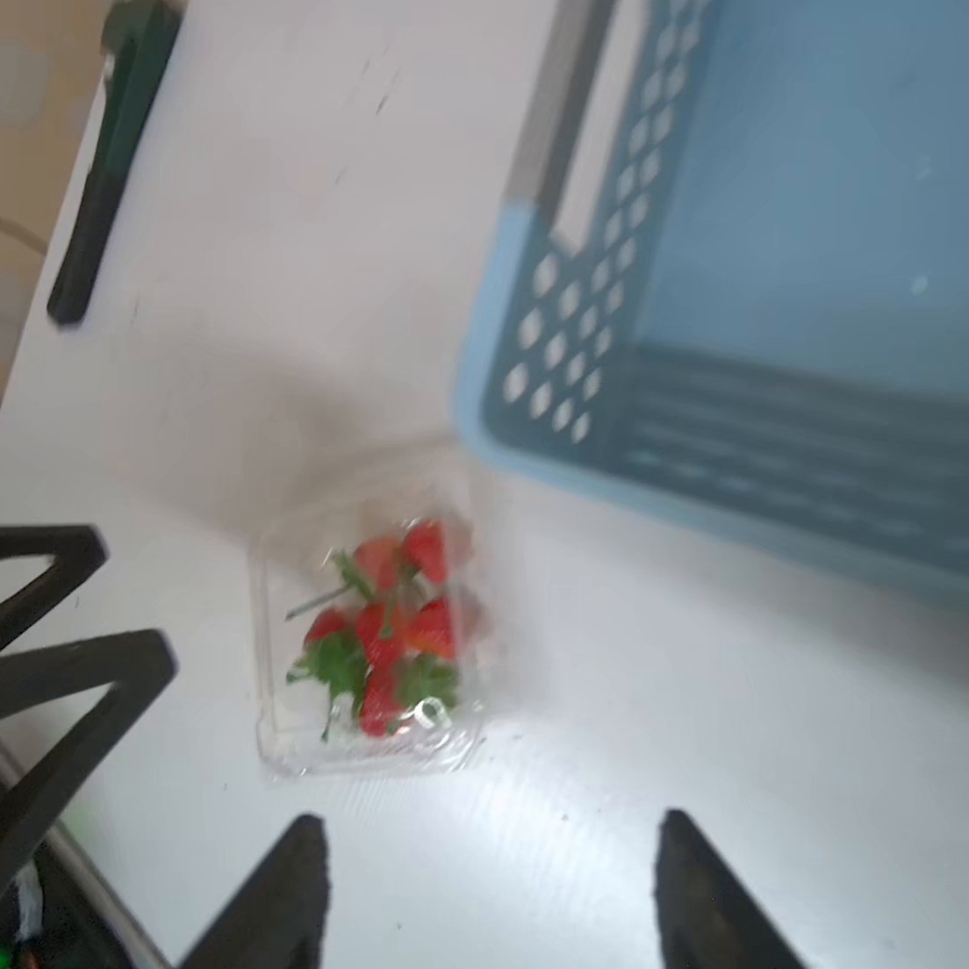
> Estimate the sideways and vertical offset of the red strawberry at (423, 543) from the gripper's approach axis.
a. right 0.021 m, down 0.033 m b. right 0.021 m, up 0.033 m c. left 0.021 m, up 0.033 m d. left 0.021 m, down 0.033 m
d
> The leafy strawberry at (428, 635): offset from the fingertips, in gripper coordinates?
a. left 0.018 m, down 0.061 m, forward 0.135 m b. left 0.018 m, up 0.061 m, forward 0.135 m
a
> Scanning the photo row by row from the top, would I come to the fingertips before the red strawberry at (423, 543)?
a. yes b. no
b
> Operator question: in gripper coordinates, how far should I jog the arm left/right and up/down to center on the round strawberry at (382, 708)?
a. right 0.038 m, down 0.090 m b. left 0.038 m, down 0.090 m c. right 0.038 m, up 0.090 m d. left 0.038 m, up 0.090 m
b
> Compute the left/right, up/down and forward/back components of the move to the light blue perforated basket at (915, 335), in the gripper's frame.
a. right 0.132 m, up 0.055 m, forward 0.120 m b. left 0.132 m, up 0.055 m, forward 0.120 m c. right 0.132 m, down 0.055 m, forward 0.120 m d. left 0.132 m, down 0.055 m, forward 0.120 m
a
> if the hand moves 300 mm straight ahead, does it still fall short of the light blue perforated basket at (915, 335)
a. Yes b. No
b
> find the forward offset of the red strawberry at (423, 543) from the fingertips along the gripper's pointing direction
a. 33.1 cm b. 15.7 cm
b
